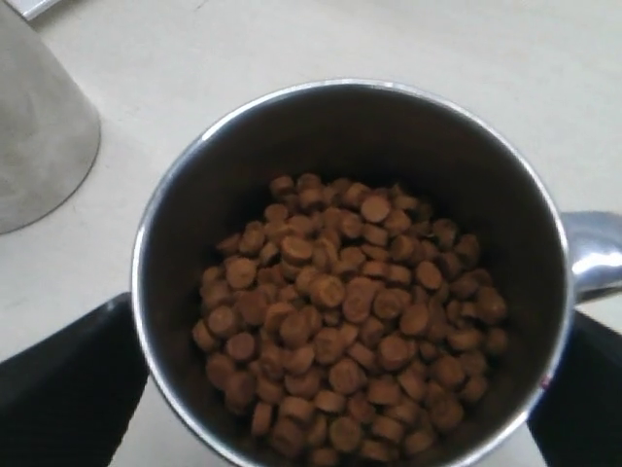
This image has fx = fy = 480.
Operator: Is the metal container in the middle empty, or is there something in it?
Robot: It is partly filled with small brown pellets.
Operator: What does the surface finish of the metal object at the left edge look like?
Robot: Plain, dull brushed metal
Operator: Quick check: how far is the spot at pixel 57,104 from the steel mug at 458,156 (centimeters)? No need to be exact. Write numbers in words.
Robot: Fourteen centimetres.
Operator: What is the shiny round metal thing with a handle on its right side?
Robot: It is a metal mug.
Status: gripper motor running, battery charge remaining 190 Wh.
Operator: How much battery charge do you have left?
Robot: I have 190 Wh of battery charge remaining.
